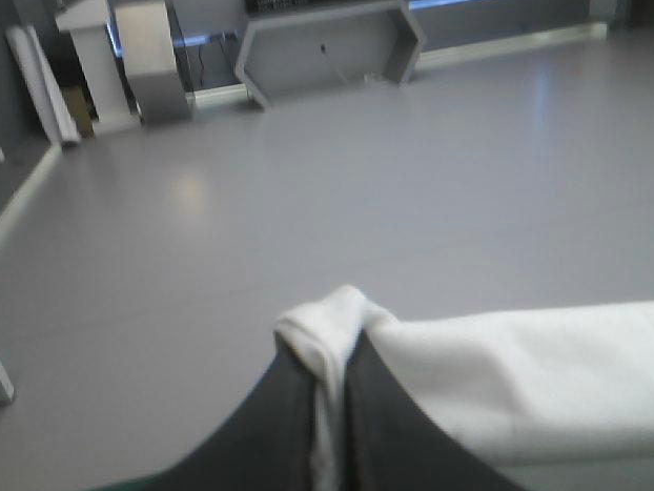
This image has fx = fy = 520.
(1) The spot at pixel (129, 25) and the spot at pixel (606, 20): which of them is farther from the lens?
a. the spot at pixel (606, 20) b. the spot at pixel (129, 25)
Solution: a.
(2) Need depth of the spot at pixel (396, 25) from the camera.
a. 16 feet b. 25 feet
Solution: a.
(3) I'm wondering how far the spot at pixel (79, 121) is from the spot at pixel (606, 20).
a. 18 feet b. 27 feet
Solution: a.
